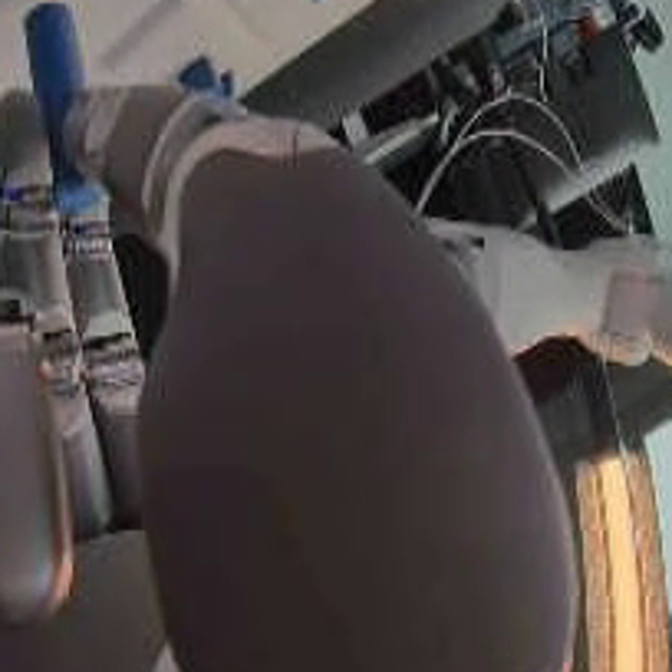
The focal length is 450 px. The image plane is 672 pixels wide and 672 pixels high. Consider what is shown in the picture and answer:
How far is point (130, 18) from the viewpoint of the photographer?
156 millimetres

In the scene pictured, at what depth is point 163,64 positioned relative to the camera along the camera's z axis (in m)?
0.21

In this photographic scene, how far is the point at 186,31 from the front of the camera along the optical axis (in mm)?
192

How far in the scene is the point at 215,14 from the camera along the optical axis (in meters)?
0.20

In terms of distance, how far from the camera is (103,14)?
5.63 inches

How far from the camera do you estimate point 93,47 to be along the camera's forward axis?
0.516ft
